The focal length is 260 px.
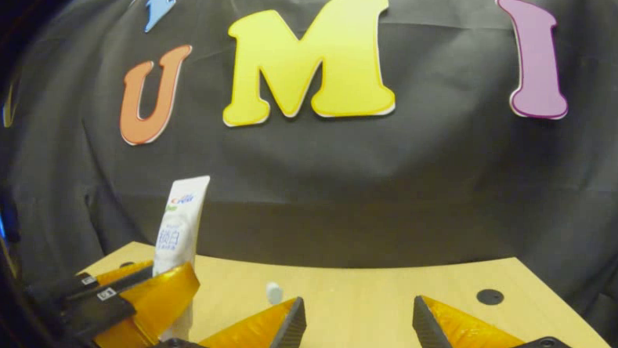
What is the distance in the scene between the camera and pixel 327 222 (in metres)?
0.509

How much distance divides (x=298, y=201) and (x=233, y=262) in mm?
248

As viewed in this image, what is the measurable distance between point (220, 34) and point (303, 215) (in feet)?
1.819

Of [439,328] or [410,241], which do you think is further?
[410,241]

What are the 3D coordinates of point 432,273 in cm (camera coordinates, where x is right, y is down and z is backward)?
(24.9, 22.5, -44.5)

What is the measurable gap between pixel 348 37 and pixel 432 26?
0.560ft

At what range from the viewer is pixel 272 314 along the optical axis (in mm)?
117

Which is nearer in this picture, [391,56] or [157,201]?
[391,56]

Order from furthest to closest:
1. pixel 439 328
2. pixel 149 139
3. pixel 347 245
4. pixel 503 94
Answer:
pixel 149 139 > pixel 347 245 > pixel 503 94 > pixel 439 328

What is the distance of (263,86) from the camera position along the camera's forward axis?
51.1 centimetres

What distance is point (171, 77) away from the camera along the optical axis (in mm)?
596

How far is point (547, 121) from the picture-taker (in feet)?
1.141

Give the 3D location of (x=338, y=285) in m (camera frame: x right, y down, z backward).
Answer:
(0.052, 0.241, -0.451)

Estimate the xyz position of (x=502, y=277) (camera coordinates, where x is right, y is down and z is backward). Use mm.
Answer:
(380, 225, -366)

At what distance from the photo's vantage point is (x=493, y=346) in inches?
2.35

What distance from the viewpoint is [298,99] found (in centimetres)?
49.0

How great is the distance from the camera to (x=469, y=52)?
1.236 feet

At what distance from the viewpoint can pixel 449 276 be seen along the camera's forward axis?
41.9 cm

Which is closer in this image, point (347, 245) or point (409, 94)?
point (409, 94)

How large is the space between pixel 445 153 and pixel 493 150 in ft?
0.329

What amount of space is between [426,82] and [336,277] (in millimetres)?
466

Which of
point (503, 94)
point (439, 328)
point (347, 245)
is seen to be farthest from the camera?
point (347, 245)

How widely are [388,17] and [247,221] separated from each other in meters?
0.573
